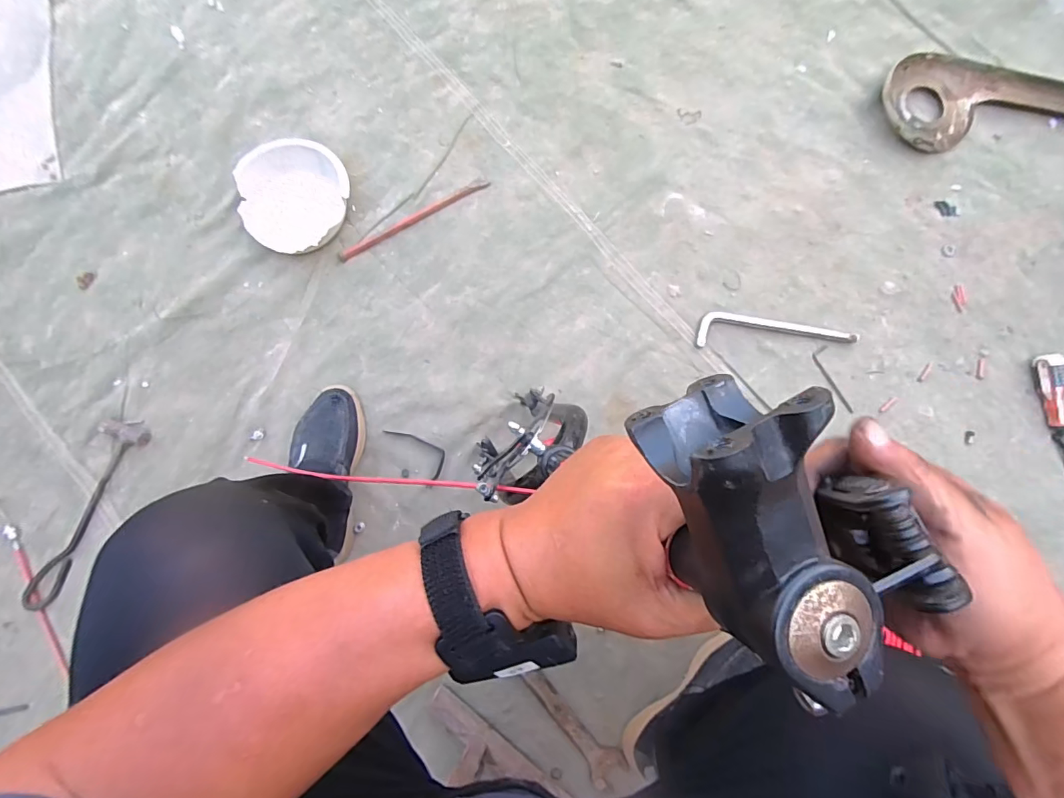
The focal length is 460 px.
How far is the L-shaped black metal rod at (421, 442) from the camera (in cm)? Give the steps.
Edges: (384, 429), (436, 479)
Real span: about 11.5 cm
Apparent span = sqrt((436 - 384)^2 + (479 - 429)^2) = 72 px
Distance from the camera = focal length * real span / apparent span = 460 * 11.5 / 72 = 73.5 cm
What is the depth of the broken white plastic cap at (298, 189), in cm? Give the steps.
Edges: (235, 183), (350, 183)
Real span: about 18.3 cm
Apparent span = 350 - 235 = 115 px
Distance from the camera = focal length * real span / apparent span = 460 * 18.3 / 115 = 73.2 cm
